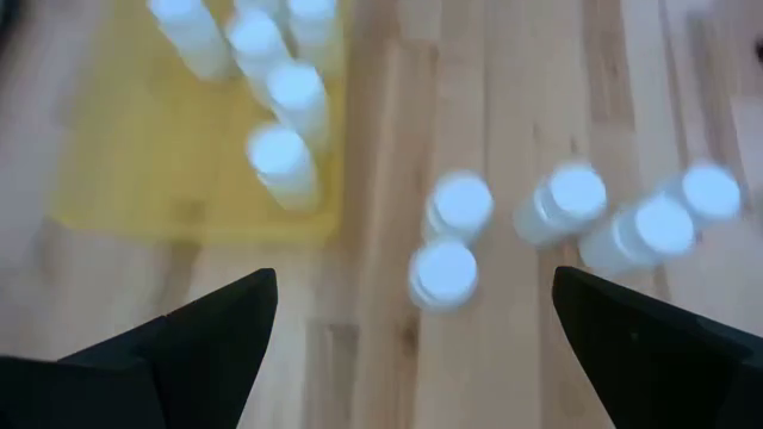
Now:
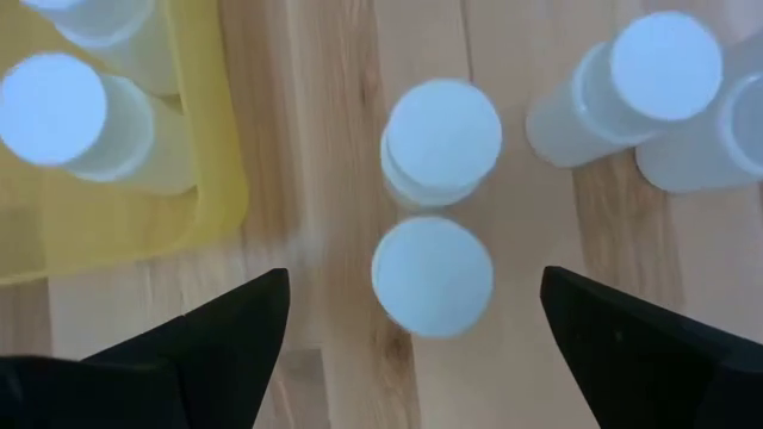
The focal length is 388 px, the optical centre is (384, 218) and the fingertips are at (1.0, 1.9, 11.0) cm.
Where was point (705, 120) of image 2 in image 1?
[606, 228]
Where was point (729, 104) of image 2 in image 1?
[616, 222]
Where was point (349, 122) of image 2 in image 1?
[407, 191]
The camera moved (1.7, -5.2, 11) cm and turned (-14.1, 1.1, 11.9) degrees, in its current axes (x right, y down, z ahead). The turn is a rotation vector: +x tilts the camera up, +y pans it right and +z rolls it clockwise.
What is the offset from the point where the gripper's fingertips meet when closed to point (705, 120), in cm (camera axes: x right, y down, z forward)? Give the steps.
Same point in image 1: (606, 228)
Lens distortion: small
Corrected for the turn = (606, 228) rotated by (14.1, -1.1, -11.9) degrees = (592, 85)
Parallax in x = 592 - 705 = -113 px
Pixels from centre = 592 - 384 = 208 px
Depth = (focal length · move right - pixels from centre · move ahead) / parallax = (388 · 1.7 - 208 · 11) / (-113) = (659.6 - 2288) / (-113) = -1628.4 / (-113) = 14.4 cm
Right of the camera ≈ 12.1 cm
Down from the camera ≈ -3.7 cm
From the fingertips = (right, down, depth) - fingertips = (12.1, -3.7, 14.4) - (1.0, 1.9, 11.0) = (11.1, -5.6, 3.4) cm
Between the fingers? no
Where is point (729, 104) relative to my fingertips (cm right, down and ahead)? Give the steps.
Same point in image 1: (616, 222)
Lens distortion: small
Corrected for the turn = (616, 222) rotated by (14.1, -1.1, -11.9) degrees = (602, 76)
Parallax in x = 602 - 729 = -127 px
Pixels from centre = 602 - 384 = 218 px
Depth = (focal length · move right - pixels from centre · move ahead) / parallax = (388 · 1.7 - 218 · 11) / (-127) = (659.6 - 2398) / (-127) = -1738.4 / (-127) = 13.7 cm
Right of the camera ≈ 12.4 cm
Down from the camera ≈ -4.1 cm
From the fingertips = (right, down, depth) - fingertips = (12.4, -4.1, 13.7) - (1.0, 1.9, 11.0) = (11.4, -6.0, 2.7) cm
Between the fingers? no
